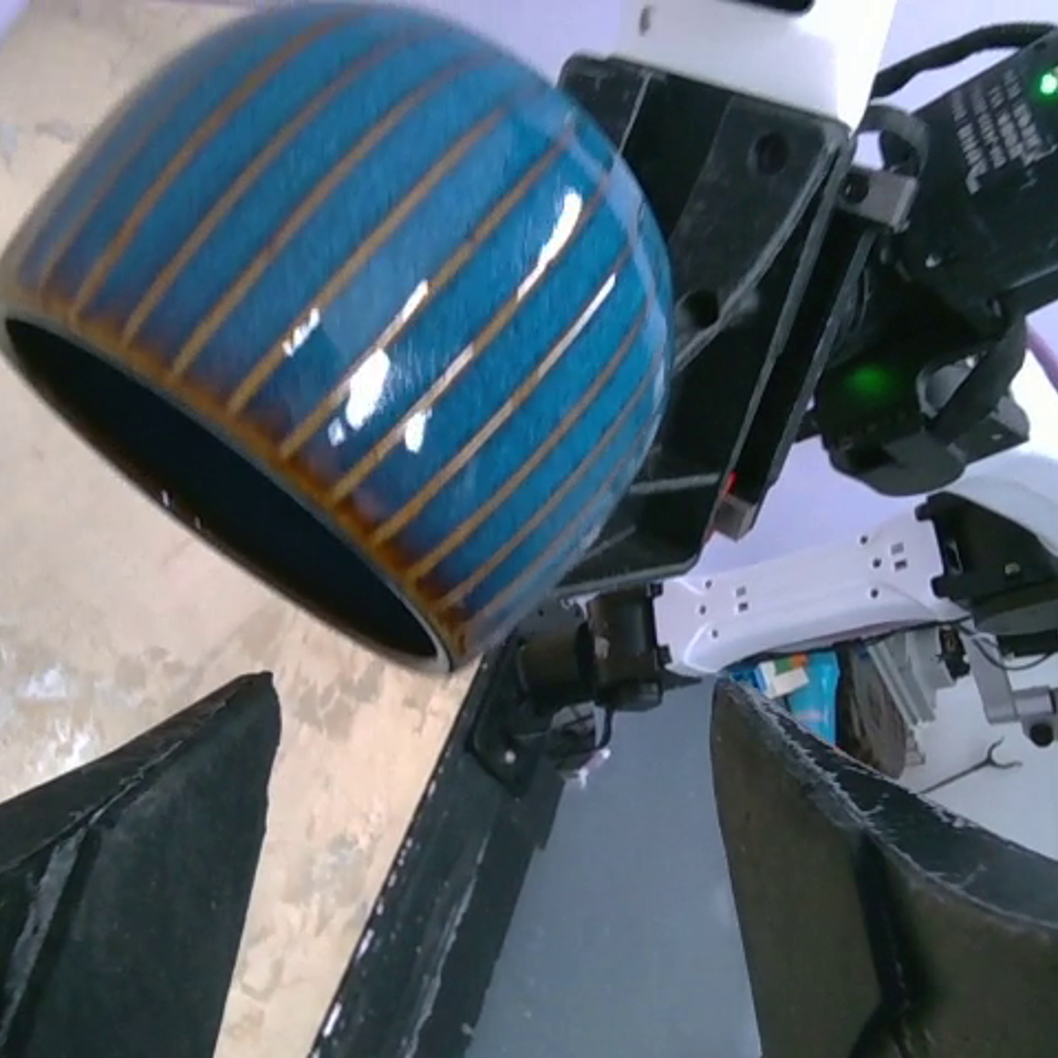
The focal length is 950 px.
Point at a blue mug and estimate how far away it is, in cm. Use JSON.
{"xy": [331, 292], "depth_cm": 9.9}
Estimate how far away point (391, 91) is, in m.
0.10
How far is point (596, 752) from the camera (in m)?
0.78
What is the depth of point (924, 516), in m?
0.57
